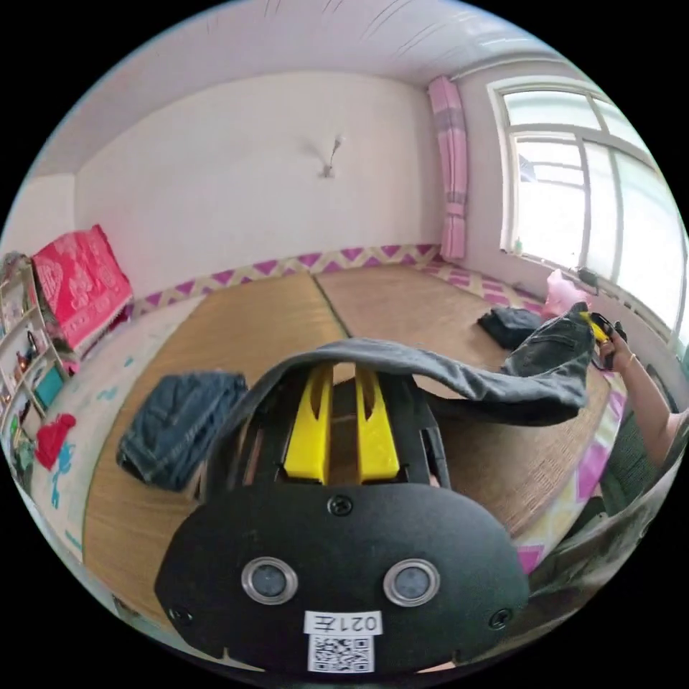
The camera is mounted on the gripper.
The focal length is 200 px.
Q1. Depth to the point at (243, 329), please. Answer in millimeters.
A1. Its depth is about 1134 mm.

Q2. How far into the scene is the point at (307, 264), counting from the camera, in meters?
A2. The depth is 2.341 m.

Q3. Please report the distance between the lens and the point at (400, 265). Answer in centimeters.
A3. 249.9 cm, roughly.

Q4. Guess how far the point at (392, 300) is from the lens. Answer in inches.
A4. Approximately 55.5 in.

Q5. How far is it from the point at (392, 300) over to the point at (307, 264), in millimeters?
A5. Looks like 1419 mm.

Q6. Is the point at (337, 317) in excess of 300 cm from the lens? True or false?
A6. False

